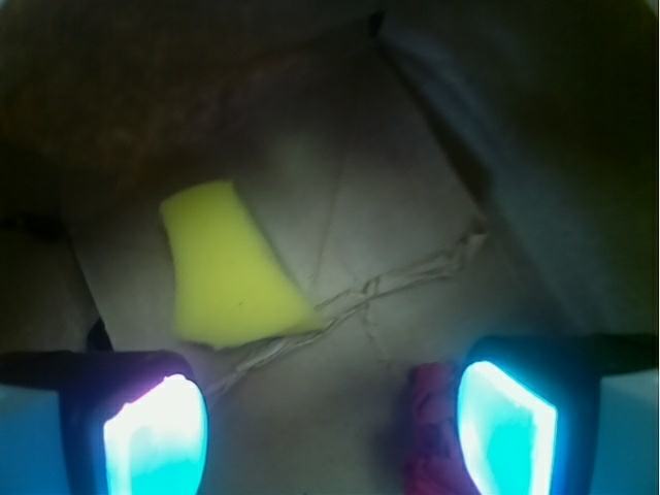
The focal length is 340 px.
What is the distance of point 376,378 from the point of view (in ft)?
0.40

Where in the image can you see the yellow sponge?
(232, 268)

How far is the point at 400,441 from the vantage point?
12.1 cm

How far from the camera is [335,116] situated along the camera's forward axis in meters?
0.13

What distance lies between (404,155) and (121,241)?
0.381 ft

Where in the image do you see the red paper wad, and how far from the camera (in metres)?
(433, 434), 0.101 metres

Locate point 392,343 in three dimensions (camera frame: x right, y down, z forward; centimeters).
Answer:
(2.8, 3.3, 12.2)

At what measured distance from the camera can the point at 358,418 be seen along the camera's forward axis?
12.3 cm

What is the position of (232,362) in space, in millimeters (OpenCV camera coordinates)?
(-30, 40, 123)

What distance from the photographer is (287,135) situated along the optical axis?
0.13 m

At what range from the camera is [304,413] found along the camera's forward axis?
12.3 cm

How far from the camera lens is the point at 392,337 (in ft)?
0.40

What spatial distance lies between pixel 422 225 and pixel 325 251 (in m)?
0.04

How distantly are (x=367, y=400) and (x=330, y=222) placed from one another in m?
0.07

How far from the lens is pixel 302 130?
0.13m

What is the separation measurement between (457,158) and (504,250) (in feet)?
0.12
